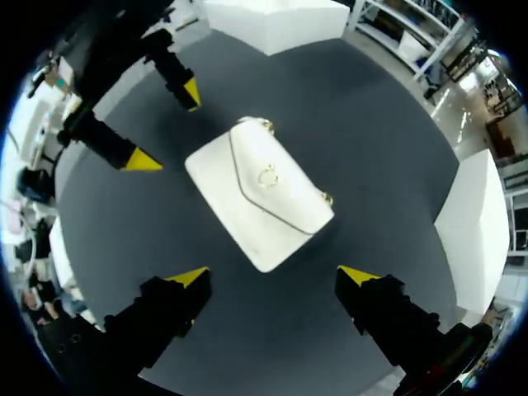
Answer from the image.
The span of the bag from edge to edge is 0.130 m.
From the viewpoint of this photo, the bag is 0.226 m away.
